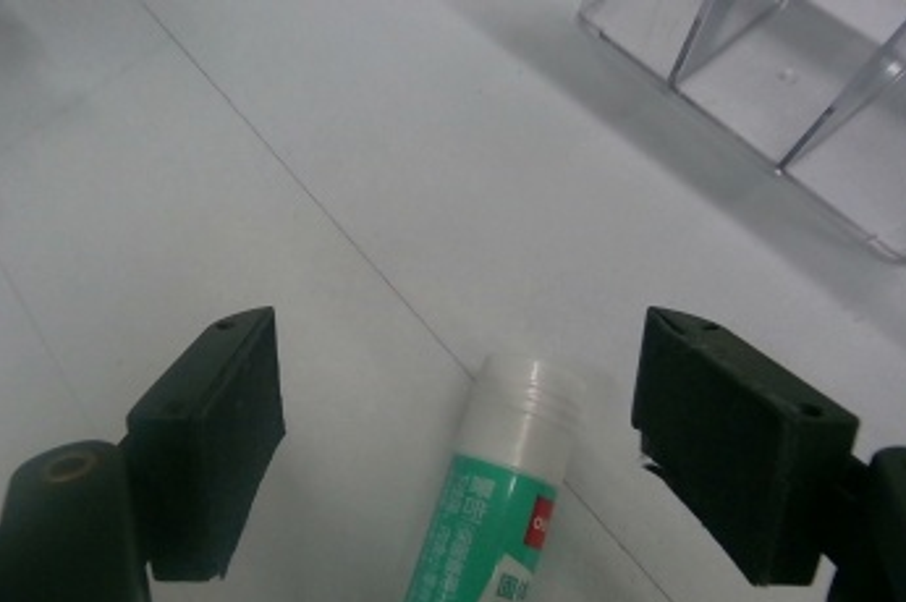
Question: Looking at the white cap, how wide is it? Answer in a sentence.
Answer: It's about 0.024 metres across.

